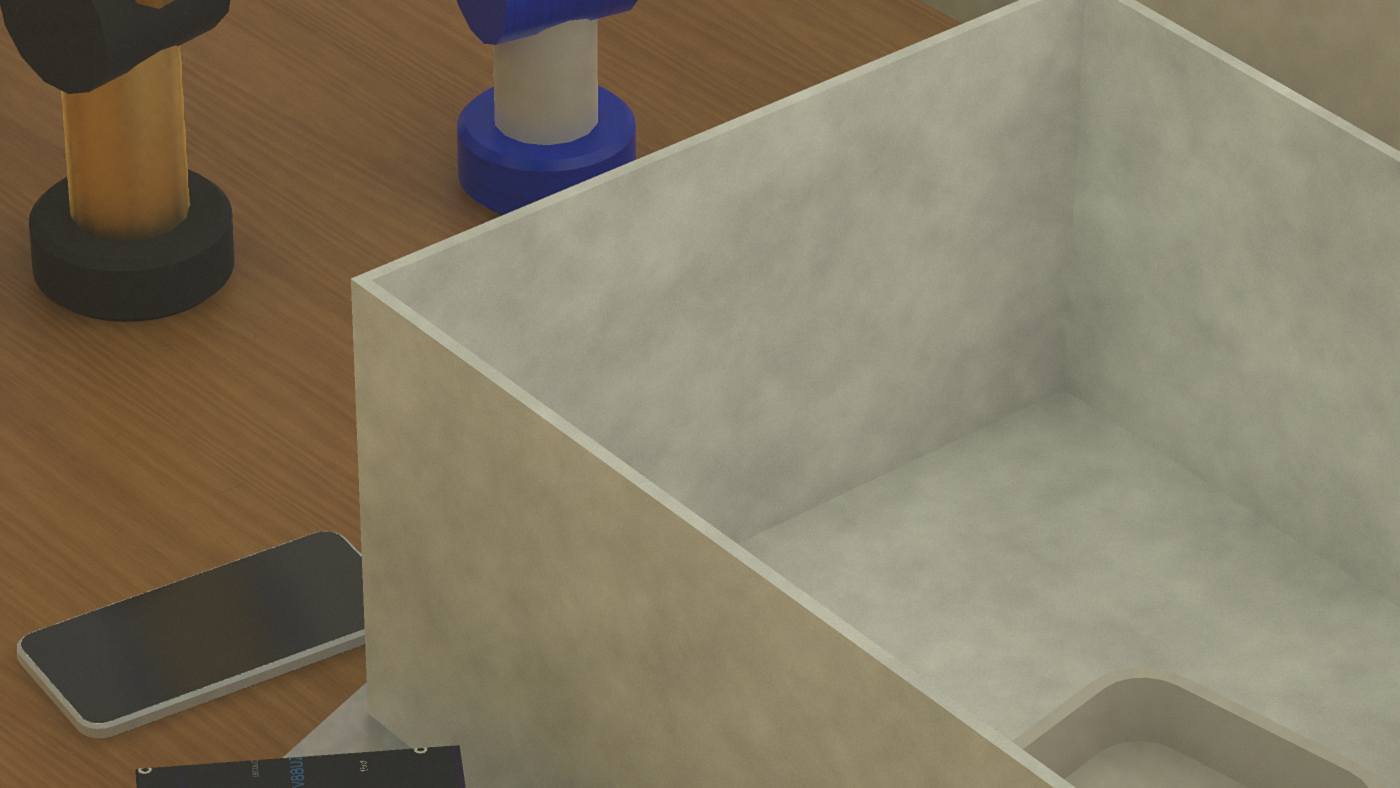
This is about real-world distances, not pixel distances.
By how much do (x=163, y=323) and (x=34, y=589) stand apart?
21.6 cm

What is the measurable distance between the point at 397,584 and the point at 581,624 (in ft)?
0.443

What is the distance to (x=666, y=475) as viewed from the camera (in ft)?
7.466

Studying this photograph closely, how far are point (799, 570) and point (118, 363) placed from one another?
35.8 cm

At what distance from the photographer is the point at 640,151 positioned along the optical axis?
2.611 m

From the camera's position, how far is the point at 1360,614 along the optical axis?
7.499 feet

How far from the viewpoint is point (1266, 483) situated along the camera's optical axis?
7.656 ft

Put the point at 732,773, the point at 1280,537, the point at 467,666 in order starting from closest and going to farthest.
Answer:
1. the point at 732,773
2. the point at 467,666
3. the point at 1280,537

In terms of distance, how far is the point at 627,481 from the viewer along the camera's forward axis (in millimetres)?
1991

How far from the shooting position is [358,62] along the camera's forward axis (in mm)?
2682

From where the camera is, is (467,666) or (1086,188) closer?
(467,666)

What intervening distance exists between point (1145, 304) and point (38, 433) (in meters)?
0.510

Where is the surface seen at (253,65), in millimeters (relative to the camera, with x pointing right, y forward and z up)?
(-228, 2679, 168)

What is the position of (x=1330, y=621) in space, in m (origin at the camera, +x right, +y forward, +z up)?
(0.275, 2.281, -0.099)

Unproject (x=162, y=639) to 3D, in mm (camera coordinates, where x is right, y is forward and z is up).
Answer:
(-232, 2260, -106)

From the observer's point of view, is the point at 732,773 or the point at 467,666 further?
the point at 467,666

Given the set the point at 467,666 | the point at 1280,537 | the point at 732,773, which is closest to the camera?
the point at 732,773

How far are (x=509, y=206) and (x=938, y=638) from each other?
39.6 cm

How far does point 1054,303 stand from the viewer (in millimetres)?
2396

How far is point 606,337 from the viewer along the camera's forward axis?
2.211 metres

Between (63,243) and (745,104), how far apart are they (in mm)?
376

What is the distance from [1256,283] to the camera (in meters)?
2.288
